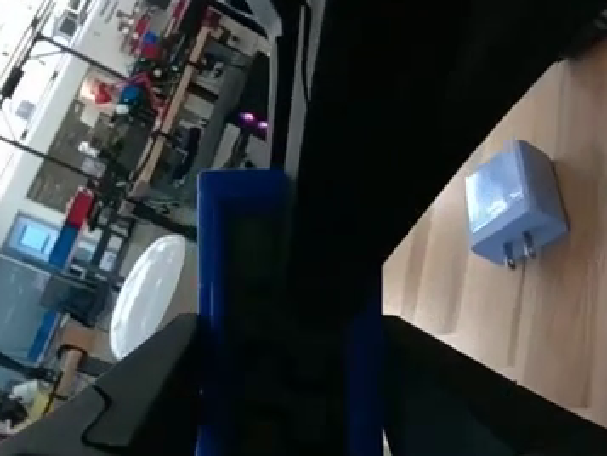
Question: Does the point at [300, 387] appear deeper in the image than the point at [79, 2]?
Answer: no

Question: What distance is there between the point at [448, 448] and the point at [298, 455]?
Answer: Looks like 0.03 meters.

Question: Depth estimate for the point at [298, 455], please.
Answer: Approximately 0.10 meters.

Question: Which of the point at [201, 11] or the point at [448, 448] is the shorter distance from the camera?
Answer: The point at [448, 448], it seems.

Question: How much distance separates the camera from the point at [121, 34]?
Answer: Close to 3.63 meters.

Question: i need the depth for the point at [12, 262]
Answer: 3.45 meters or so.

Question: how far is the point at [201, 11] from the point at [12, 262] in real life
Answer: They're about 2.05 meters apart.

